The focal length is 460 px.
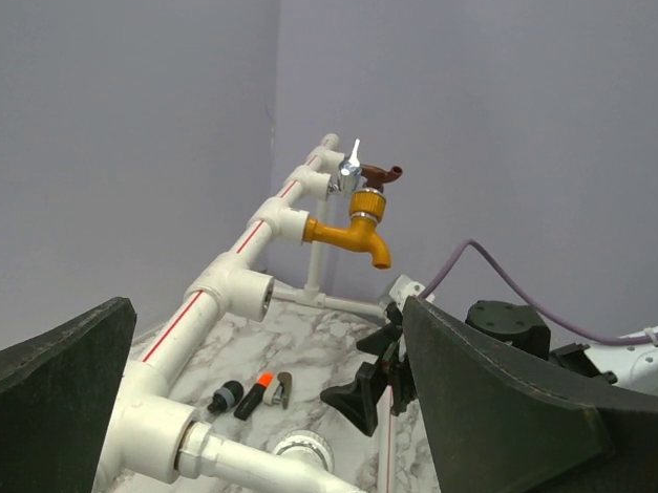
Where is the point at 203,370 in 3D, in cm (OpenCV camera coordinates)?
(-22.9, 22.5, 80.5)

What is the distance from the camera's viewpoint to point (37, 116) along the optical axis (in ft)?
1.909

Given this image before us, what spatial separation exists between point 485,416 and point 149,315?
2.935 feet

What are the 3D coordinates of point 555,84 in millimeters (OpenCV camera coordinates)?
(353, -254, 742)

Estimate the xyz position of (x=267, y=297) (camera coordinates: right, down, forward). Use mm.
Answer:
(-49, 40, 355)

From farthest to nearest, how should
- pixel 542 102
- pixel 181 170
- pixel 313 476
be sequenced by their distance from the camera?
pixel 181 170
pixel 542 102
pixel 313 476

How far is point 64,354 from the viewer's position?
0.096 m

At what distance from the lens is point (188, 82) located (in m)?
0.780

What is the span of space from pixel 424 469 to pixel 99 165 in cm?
67.9

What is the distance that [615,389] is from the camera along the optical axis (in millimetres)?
82

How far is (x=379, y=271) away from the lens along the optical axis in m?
1.029

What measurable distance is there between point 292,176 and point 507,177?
0.420 m

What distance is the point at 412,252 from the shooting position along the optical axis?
0.961m

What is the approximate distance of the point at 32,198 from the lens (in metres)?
0.614

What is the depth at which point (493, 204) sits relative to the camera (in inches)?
33.31

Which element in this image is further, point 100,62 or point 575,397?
point 100,62

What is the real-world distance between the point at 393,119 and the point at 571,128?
0.304 meters

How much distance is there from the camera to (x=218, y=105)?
2.831 feet

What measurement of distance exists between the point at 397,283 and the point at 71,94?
20.44 inches

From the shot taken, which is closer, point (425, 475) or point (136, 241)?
point (425, 475)

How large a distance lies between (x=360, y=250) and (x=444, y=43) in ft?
1.666

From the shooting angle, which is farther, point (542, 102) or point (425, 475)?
point (542, 102)

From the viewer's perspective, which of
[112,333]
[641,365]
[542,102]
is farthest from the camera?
[542,102]
